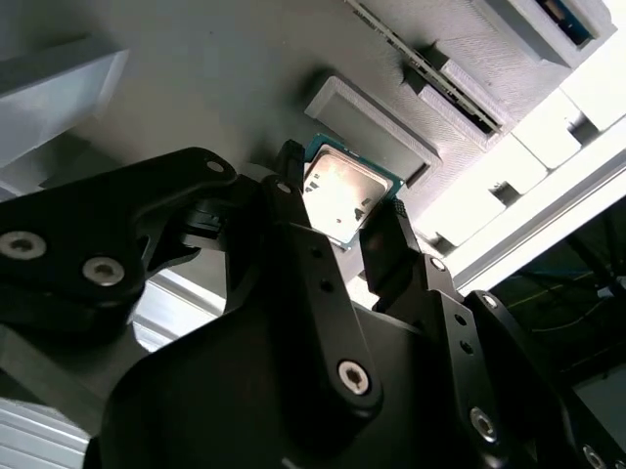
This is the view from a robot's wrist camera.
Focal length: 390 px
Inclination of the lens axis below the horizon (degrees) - 53 degrees
